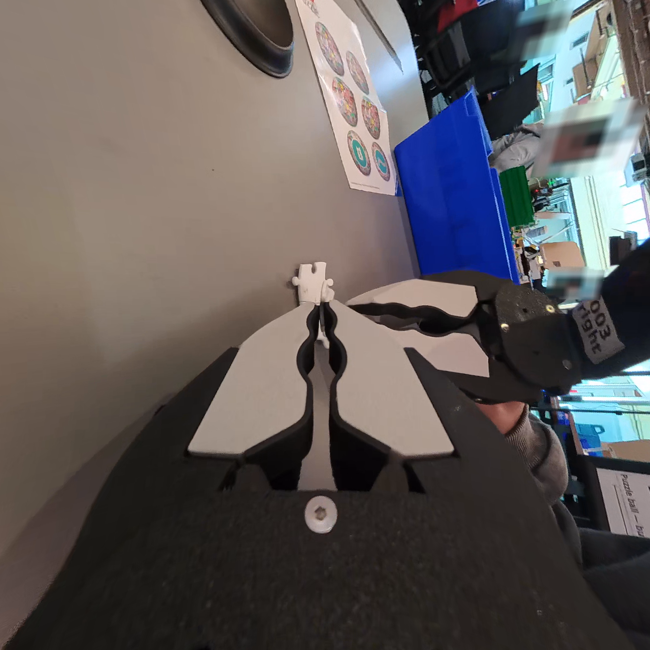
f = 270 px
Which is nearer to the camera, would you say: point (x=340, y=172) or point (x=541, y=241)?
Point (x=340, y=172)
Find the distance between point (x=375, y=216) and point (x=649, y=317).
22.6 centimetres
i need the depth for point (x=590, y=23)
432.9 centimetres
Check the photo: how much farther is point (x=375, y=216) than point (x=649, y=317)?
17.1 centimetres
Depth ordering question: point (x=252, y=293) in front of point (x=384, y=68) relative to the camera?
Yes
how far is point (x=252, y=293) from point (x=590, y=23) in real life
763.2 centimetres
